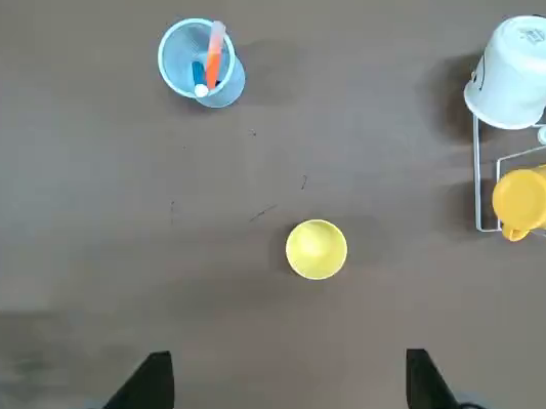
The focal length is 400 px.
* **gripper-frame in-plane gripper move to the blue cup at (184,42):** 15.3 centimetres to the left, 22.5 centimetres up.
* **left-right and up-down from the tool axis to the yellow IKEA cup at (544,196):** 24.3 centimetres to the right, 4.3 centimetres up.
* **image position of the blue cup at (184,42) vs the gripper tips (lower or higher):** Higher.
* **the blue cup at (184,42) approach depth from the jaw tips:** 35.8 centimetres.
